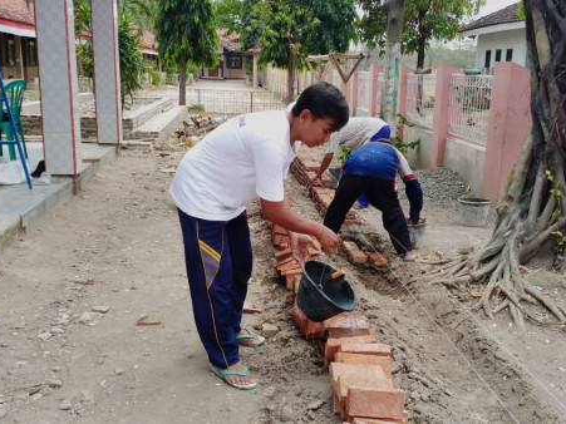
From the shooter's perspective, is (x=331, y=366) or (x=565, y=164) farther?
(x=565, y=164)

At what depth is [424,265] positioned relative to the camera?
5.59 meters

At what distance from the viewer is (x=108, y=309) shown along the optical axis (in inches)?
164

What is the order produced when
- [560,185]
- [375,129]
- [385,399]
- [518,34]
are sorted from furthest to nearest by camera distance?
[518,34]
[375,129]
[560,185]
[385,399]

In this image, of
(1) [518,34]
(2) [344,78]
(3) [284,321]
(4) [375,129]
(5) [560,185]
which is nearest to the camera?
(3) [284,321]

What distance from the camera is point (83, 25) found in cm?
1601

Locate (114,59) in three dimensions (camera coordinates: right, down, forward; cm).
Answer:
(-266, -242, 916)

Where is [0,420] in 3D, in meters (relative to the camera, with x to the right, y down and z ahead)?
(-1.33, 0.99, 2.75)

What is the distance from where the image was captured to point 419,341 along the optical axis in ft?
13.3

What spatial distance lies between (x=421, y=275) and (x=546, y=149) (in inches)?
66.1

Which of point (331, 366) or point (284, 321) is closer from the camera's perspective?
point (331, 366)

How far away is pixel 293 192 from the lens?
27.4 feet

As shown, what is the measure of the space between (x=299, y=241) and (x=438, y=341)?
1.53 metres

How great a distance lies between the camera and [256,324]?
12.8 feet

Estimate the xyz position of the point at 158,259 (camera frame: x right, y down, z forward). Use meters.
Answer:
(-1.15, 0.44, 5.36)

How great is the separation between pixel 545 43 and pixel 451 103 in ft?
14.9

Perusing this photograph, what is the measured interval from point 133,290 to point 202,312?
175 cm

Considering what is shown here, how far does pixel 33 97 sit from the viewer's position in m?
16.1

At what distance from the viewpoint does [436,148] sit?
32.8 feet

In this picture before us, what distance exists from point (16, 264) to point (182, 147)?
7642 mm

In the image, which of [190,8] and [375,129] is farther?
[190,8]

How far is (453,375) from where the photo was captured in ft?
12.2

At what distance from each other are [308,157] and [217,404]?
6895 millimetres
